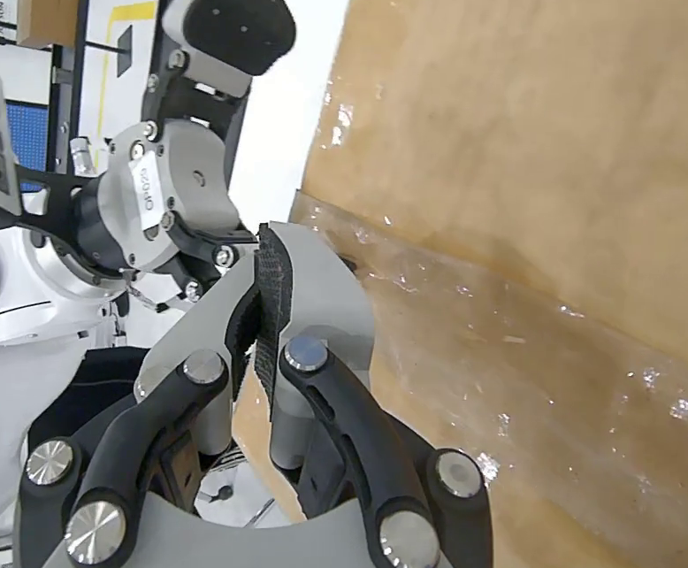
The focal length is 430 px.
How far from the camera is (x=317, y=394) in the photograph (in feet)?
0.273

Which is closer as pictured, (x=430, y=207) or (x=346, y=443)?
(x=346, y=443)

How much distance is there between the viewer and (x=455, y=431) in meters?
0.147

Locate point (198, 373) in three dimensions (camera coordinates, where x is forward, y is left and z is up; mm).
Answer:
(82, 29, -18)

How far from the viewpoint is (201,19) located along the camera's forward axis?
161mm

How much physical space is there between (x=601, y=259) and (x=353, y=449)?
0.259ft

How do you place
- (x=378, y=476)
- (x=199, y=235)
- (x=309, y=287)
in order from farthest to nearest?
(x=199, y=235), (x=309, y=287), (x=378, y=476)

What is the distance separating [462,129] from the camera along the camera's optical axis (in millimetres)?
132

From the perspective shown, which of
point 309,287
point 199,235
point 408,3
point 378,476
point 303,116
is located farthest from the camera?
point 303,116

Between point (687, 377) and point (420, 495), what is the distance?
0.241 feet

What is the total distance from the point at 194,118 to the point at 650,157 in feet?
0.602

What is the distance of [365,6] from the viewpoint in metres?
0.149

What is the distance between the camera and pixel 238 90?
0.200 metres

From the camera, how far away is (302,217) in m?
0.186

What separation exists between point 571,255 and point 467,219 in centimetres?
3.0

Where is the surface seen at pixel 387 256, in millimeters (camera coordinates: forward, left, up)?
(158, -14, 9)

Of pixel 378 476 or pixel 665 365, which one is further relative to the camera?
pixel 665 365

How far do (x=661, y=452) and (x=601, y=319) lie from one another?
3.2 centimetres

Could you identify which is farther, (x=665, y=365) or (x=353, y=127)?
(x=353, y=127)

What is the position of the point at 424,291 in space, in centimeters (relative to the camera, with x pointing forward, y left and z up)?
(15.0, -2.5, -0.3)

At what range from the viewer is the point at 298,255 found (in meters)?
0.106

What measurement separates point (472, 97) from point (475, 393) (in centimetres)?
8.9

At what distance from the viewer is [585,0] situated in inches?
4.09
